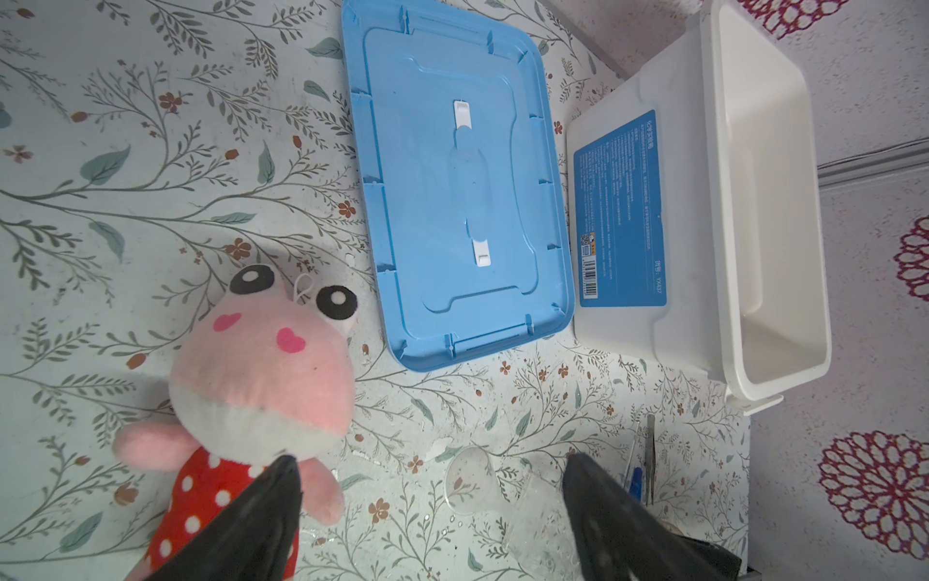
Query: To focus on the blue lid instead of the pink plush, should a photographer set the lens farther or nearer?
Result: farther
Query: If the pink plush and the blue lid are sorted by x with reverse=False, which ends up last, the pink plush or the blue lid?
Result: the blue lid
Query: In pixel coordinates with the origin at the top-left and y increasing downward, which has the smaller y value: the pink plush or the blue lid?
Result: the blue lid
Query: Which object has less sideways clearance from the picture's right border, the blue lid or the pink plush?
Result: the blue lid
